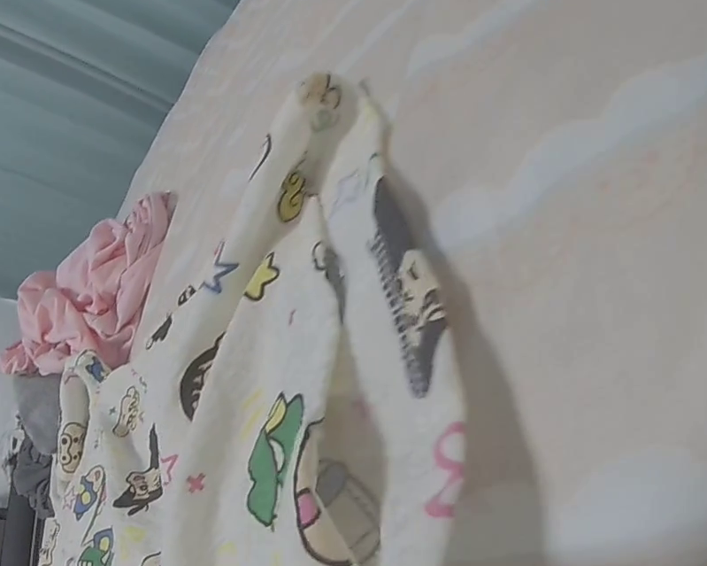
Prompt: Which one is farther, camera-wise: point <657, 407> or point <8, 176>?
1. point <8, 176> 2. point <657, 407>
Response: 1

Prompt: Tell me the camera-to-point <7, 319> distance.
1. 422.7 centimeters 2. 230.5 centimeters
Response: 2

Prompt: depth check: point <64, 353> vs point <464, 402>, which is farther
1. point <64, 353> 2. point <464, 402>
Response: 1

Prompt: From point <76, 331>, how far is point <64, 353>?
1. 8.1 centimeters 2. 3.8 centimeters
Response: 2

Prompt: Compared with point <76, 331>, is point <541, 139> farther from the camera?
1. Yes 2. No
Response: 2

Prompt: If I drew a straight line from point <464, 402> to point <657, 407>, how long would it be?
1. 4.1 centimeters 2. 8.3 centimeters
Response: 1

